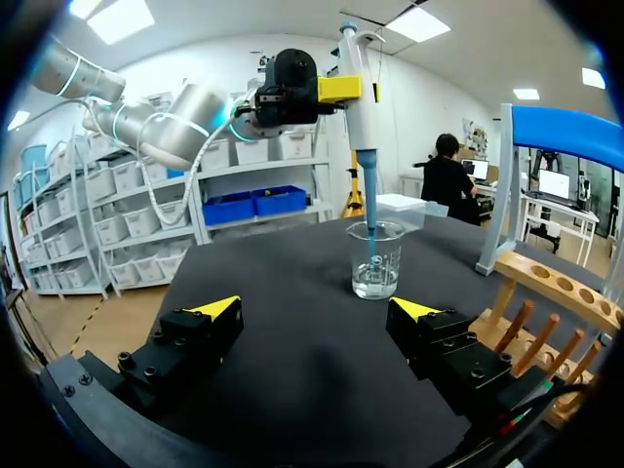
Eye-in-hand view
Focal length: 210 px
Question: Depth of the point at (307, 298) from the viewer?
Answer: About 246 mm

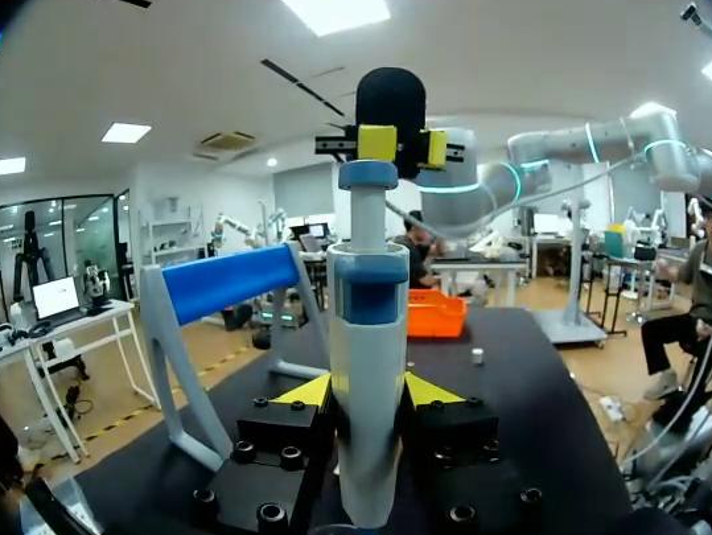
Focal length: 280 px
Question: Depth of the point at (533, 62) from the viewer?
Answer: About 1790 mm

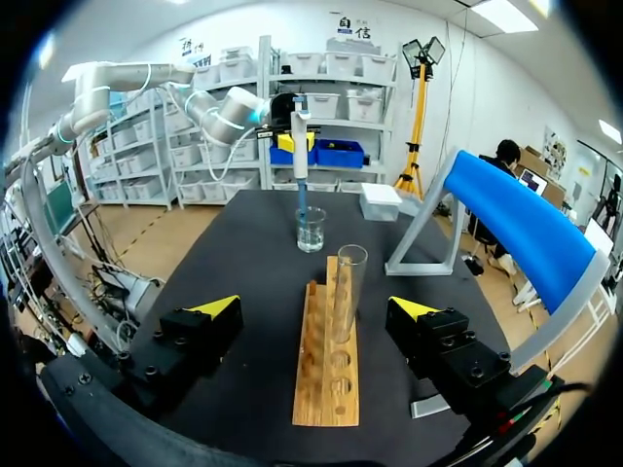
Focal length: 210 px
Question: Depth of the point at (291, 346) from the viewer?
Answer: About 267 mm

